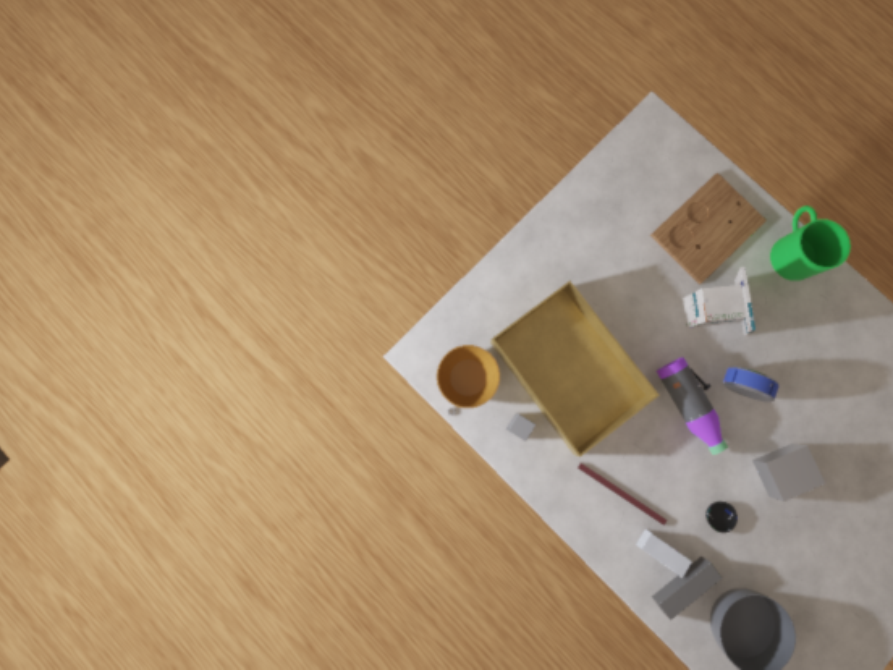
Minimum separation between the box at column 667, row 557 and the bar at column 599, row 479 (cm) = 2.2
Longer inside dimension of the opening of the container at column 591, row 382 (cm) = 23.5
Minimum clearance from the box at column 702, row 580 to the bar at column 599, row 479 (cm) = 7.7
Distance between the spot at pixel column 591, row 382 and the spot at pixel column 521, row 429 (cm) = 16.8
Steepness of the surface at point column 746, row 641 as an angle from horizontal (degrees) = 0
